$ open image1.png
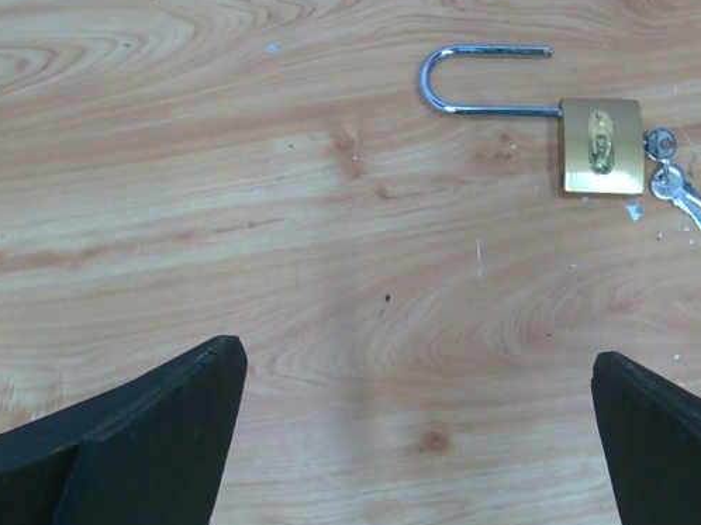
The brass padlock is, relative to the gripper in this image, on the right.
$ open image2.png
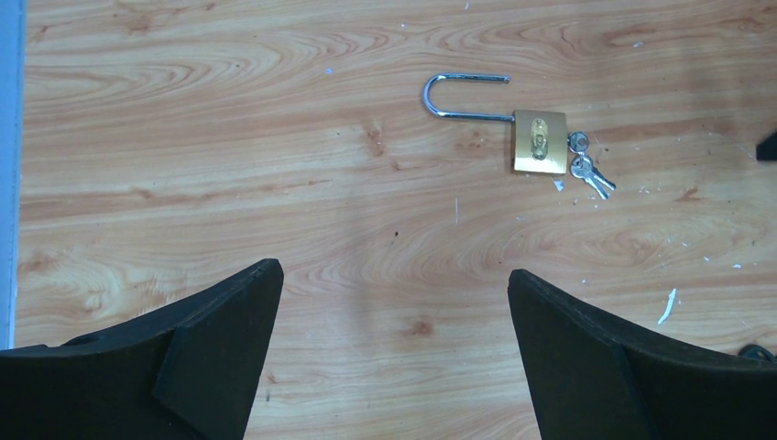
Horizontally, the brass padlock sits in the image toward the right.
